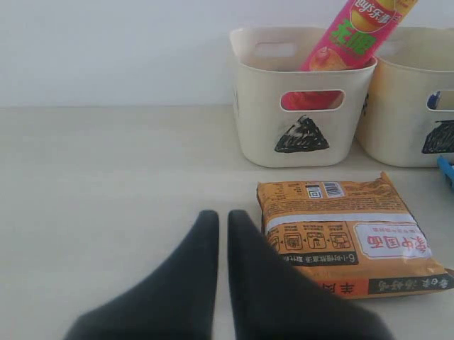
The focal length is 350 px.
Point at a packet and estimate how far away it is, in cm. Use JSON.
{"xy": [350, 235], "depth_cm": 32.0}
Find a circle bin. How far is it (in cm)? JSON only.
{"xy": [406, 127], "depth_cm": 45.3}
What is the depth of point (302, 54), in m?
0.634
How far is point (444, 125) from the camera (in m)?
0.446
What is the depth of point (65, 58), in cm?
61.7
